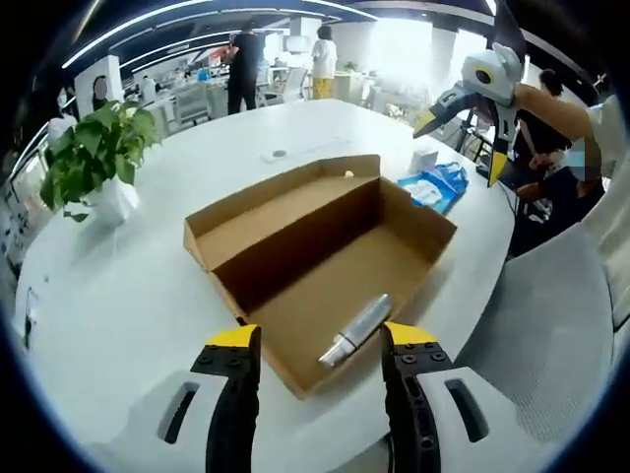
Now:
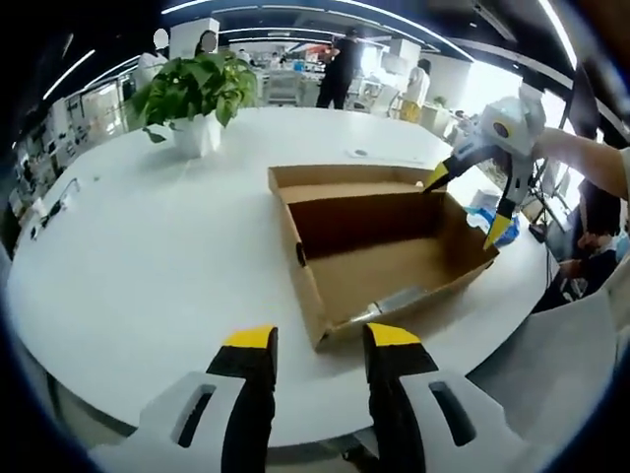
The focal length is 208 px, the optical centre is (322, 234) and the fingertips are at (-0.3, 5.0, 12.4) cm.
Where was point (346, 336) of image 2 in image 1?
[326, 379]
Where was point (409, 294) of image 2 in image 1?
[377, 310]
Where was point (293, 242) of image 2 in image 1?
[232, 314]
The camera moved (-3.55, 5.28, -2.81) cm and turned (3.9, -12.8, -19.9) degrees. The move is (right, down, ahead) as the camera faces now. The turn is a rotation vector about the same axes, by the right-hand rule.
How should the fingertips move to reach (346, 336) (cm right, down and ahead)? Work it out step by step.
In image 1: (326, 379)
Lens distortion: too large to triangulate
Depth by eye ≈ 19.4 cm
Right of the camera ≈ 2.5 cm
Down from the camera ≈ 10.4 cm
From the fingertips = (right, down, depth) − fingertips = (2.5, 10.4, 19.4) − (-0.3, 5.0, 12.4) = (2.8, 5.4, 7.0) cm
Between the fingers? no
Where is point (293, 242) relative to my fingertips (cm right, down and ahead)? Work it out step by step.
In image 1: (232, 314)
Lens distortion: too large to triangulate
Depth by eye ≈ 21.5 cm
Right of the camera = (x − centre x) × depth / focal length = (293 − 322) × 21.5 / 208 = -3.0 cm
Down from the camera = (y − centre y) × depth / focal length = (242 − 234) × 21.5 / 208 = 0.8 cm
From the fingertips = (right, down, depth) − fingertips = (-3.0, 0.8, 21.5) − (-0.3, 5.0, 12.4) = (-2.7, -4.2, 9.1) cm
Between the fingers? no
